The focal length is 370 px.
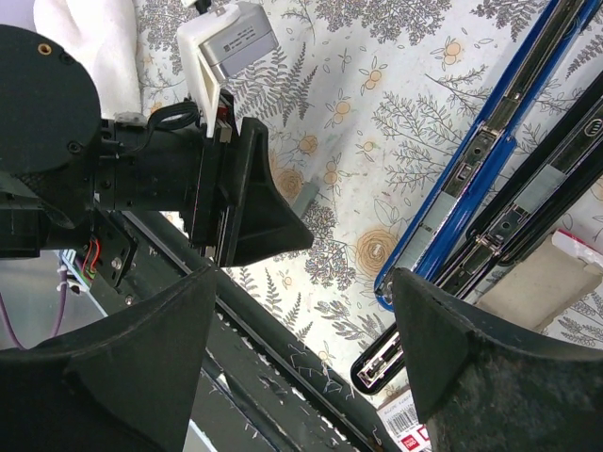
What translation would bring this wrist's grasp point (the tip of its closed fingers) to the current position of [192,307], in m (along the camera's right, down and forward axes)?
(-0.035, 0.006, -0.031)

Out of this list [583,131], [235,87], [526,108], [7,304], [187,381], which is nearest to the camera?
[187,381]

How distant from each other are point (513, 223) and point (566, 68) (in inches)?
4.33

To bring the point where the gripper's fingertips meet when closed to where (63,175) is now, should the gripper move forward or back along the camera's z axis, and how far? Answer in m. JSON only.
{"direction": "forward", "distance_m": 0.021}

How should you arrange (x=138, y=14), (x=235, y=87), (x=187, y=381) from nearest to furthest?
(x=187, y=381) < (x=235, y=87) < (x=138, y=14)

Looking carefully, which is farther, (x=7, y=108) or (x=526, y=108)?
(x=526, y=108)

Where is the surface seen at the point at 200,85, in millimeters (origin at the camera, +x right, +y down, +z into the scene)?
(-58, -81, 205)

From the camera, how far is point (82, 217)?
20.5 centimetres

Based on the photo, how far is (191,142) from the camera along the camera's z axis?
23.2cm

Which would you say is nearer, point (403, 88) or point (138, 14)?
point (403, 88)

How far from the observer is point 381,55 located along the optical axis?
0.987 feet

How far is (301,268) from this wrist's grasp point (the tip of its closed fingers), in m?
0.188

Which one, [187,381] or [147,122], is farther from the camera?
[147,122]

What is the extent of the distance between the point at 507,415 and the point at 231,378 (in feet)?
1.146

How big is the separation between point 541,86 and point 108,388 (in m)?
0.266

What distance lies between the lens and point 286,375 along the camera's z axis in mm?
346

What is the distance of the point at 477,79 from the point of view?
10.40 inches

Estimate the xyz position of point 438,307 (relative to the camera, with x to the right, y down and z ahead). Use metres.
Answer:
(0.036, 0.021, 0.098)

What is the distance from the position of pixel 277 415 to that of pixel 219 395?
71 mm

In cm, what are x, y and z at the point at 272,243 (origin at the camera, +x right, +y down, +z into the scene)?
(-2.4, 1.0, 27.9)

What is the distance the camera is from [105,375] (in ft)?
0.223

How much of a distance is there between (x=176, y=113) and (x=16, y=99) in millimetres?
100

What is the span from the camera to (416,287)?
117mm

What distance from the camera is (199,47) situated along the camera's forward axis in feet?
0.624

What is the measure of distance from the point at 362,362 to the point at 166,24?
1.419 ft

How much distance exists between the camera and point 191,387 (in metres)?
0.118

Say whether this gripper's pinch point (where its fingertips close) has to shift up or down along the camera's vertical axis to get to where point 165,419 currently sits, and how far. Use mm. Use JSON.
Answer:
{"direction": "down", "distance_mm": 31}
